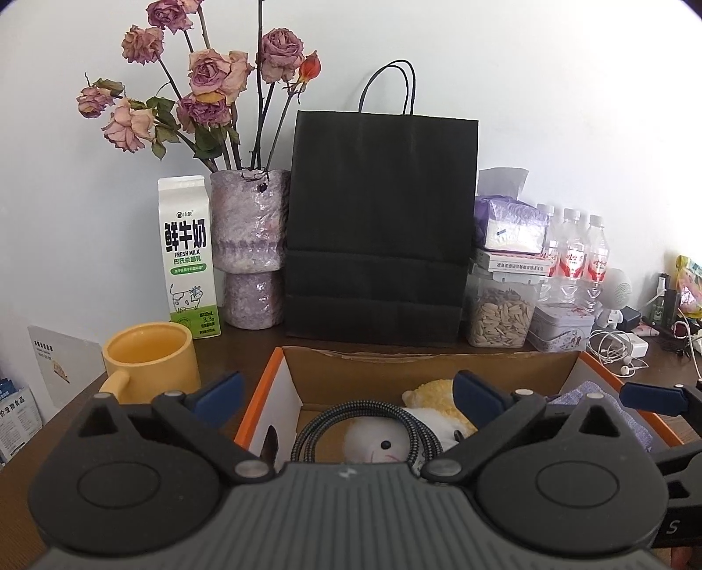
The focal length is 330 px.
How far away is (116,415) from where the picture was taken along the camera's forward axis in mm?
69

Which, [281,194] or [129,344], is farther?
[281,194]

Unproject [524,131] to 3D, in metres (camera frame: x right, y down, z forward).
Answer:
(0.313, -0.288, 0.471)

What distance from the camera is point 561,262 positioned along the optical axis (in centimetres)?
48.8

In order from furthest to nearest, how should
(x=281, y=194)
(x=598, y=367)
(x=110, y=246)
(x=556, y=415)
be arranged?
(x=110, y=246), (x=281, y=194), (x=598, y=367), (x=556, y=415)

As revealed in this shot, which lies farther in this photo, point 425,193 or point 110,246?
point 110,246

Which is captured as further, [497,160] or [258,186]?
[497,160]

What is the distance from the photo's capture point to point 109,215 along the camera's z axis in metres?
0.56

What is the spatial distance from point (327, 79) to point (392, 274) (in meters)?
0.35

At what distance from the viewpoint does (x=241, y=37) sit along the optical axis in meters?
0.45

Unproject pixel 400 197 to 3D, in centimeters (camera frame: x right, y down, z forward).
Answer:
(6.9, -12.7, 42.3)

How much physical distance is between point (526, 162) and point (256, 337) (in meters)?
0.54

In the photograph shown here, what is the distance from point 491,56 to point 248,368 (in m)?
0.65

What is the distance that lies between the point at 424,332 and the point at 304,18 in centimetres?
58.5

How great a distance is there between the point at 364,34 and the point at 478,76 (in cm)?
21.3

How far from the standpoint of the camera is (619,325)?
509 mm

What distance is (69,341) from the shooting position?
67.4 centimetres

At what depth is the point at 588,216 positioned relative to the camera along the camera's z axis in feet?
1.60

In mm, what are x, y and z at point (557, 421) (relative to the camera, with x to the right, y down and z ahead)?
(61, 38, 77)

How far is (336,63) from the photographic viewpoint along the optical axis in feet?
1.51

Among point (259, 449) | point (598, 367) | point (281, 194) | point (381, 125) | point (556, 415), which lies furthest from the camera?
point (281, 194)

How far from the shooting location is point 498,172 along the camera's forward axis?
43.5 cm

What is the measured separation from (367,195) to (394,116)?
119mm
